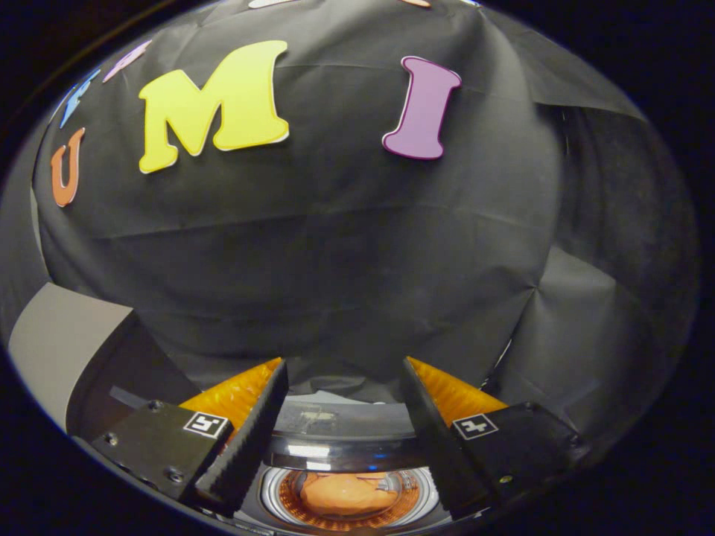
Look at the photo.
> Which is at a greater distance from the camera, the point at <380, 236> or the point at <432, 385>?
point at <380, 236>
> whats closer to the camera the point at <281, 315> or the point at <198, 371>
point at <281, 315>
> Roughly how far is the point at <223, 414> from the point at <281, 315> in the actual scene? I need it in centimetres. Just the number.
62.2
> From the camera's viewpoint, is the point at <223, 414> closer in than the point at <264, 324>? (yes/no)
yes
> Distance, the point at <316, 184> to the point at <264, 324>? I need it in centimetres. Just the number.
50.2
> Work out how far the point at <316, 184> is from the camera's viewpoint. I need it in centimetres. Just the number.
44.8
